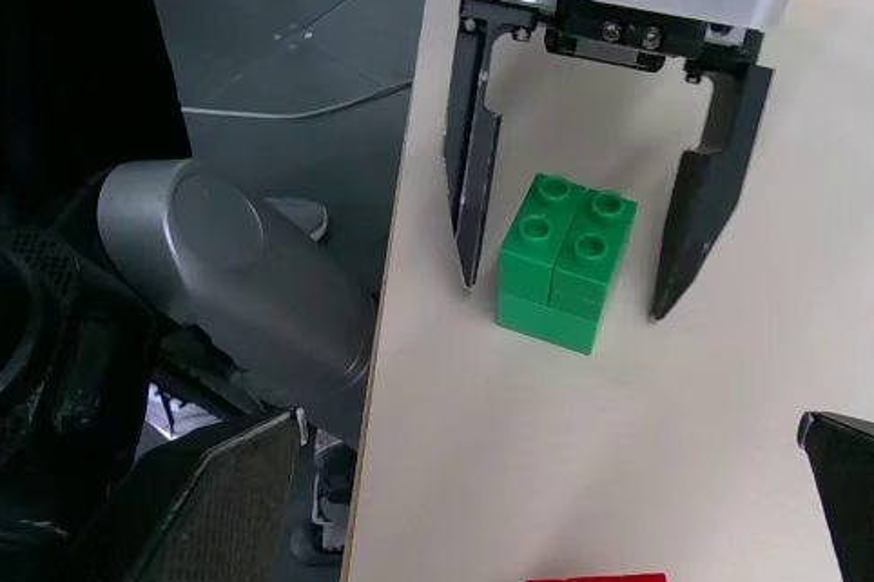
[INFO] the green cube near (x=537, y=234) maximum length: 39 millimetres.
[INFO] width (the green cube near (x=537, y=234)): 16 millimetres.
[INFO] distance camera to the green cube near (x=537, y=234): 216 millimetres.
